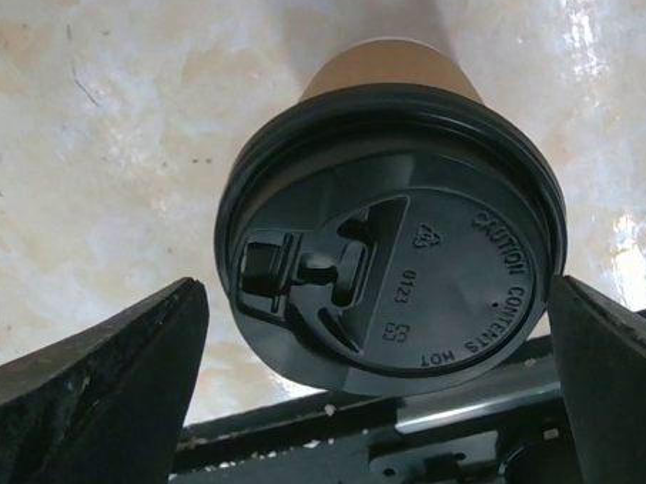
**What lateral offset do the fingertips have to make up to be aligned with the black lid? Measure in cm.**
Right 0.3cm.

**Along the direction of approach, how far does the black lid lie ahead of the tips? Measure in cm.**
0.6cm.

